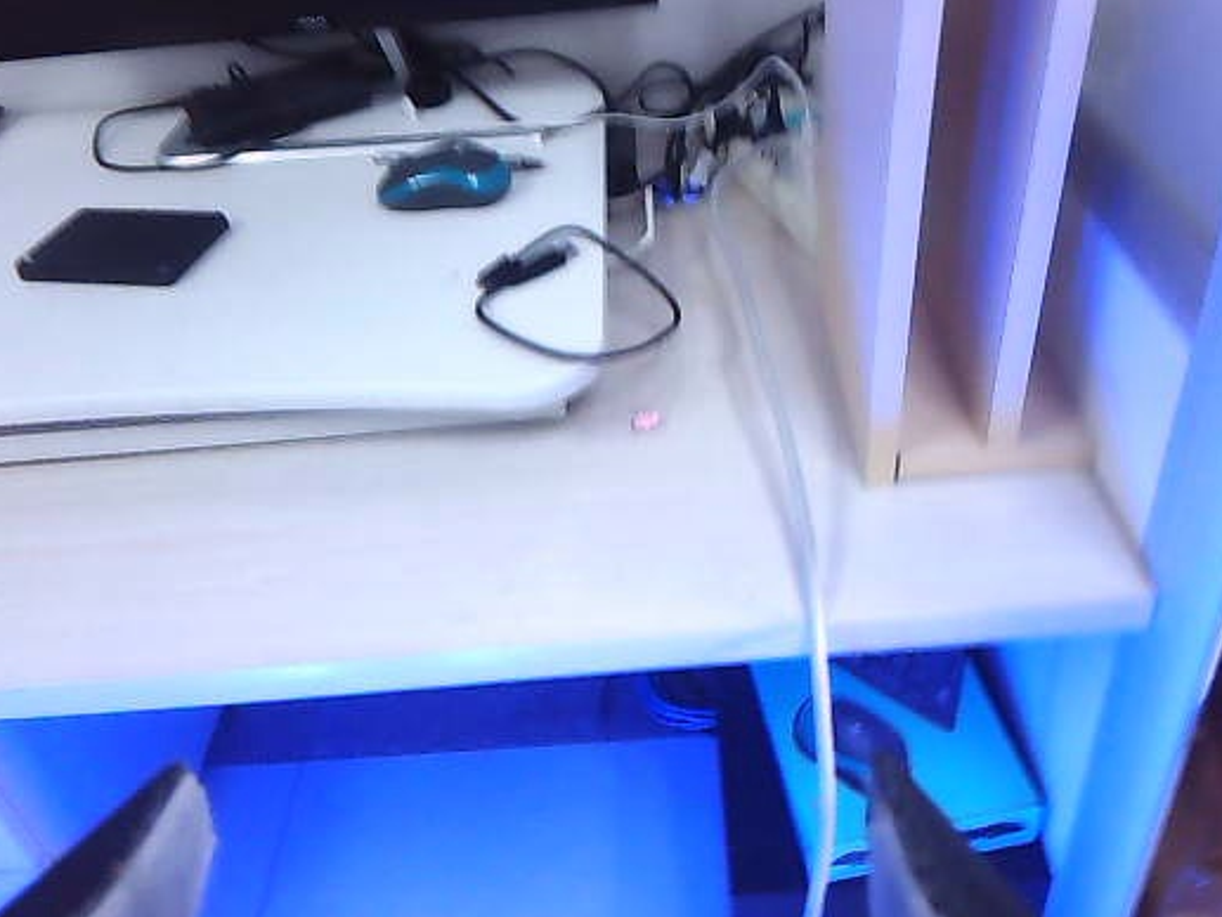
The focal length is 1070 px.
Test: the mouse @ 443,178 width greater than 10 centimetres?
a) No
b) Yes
a
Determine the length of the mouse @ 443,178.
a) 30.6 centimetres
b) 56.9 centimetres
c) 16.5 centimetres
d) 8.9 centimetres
d
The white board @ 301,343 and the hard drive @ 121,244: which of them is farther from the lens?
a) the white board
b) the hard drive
b
